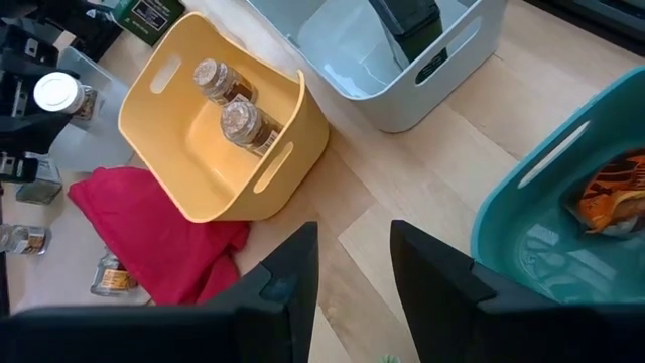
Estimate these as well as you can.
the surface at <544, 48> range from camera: 24.5 cm
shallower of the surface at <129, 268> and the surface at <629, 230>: The surface at <629, 230>
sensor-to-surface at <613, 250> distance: 19.3 cm
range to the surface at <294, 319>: 6.3 cm
